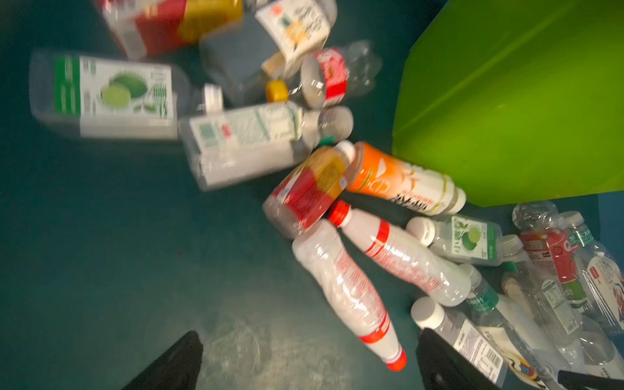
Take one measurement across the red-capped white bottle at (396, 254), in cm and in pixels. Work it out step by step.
True size ≈ 5.3 cm
Edge pixels: (386, 270), (410, 235)
Apparent size = √((410 − 386)² + (270 − 235)²) = 42 px
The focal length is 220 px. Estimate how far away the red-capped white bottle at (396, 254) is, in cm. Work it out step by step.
Distance from the camera = focal length × true size ÷ apparent size = 220 × 5.3 ÷ 42 = 27.8 cm
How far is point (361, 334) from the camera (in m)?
0.26
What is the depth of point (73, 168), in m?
0.23
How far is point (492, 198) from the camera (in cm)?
35.2
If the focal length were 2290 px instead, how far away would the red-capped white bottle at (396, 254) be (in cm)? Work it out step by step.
Distance from the camera = focal length × true size ÷ apparent size = 2290 × 5.3 ÷ 42 = 289.0 cm
